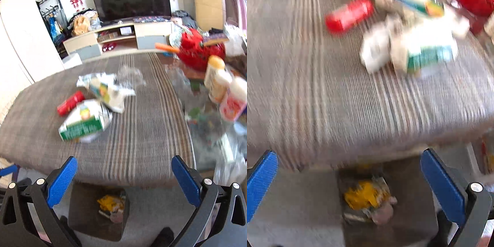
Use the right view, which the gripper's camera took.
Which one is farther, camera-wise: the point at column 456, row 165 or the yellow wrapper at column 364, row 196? The point at column 456, row 165.
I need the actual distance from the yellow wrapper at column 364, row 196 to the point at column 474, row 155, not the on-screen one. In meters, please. 0.515 m.
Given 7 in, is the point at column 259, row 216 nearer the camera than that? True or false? False.
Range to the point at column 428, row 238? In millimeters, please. 299 mm.
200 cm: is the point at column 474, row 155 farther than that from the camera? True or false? False.
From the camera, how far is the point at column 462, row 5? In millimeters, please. 418 mm.
